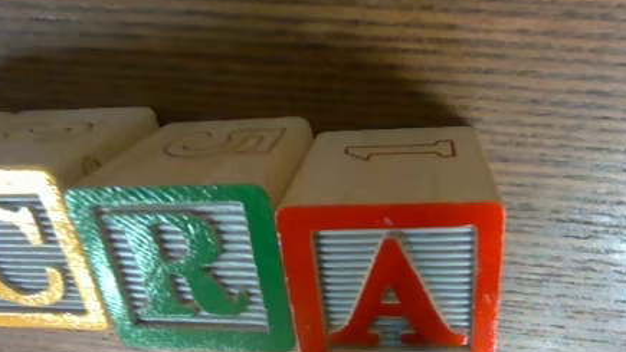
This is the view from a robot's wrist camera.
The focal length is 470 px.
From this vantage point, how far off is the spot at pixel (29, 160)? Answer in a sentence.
The camera is 72 mm from the spot at pixel (29, 160).
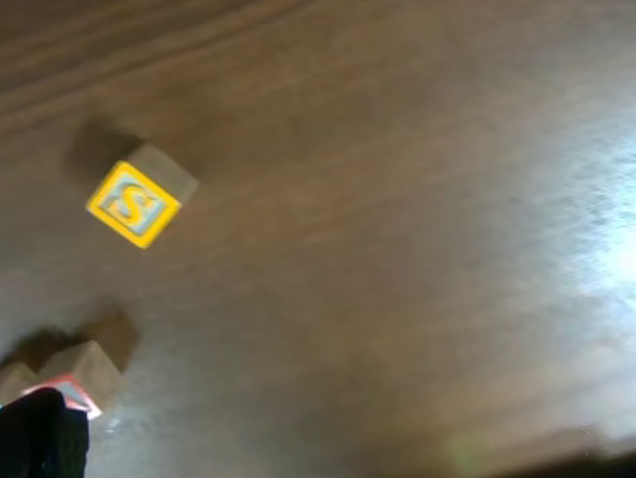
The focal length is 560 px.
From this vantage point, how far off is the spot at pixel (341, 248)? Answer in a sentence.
The camera is 285 mm from the spot at pixel (341, 248).
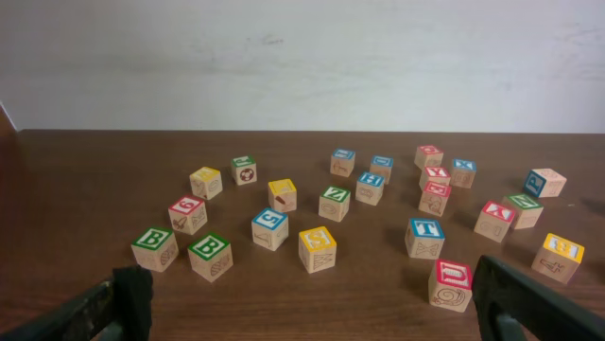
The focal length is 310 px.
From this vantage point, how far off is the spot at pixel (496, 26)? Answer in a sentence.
The camera is 537 mm from the spot at pixel (496, 26).
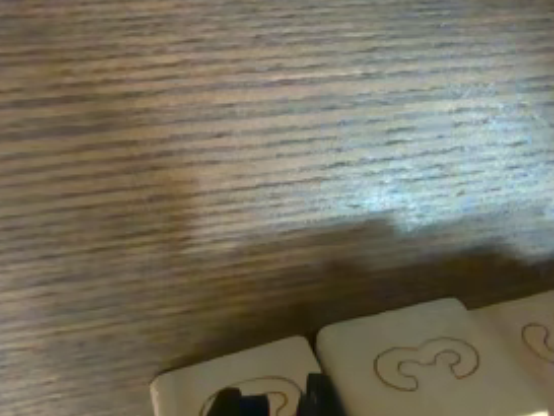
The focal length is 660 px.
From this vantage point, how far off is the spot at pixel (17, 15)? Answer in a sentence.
The camera is 82 mm from the spot at pixel (17, 15).
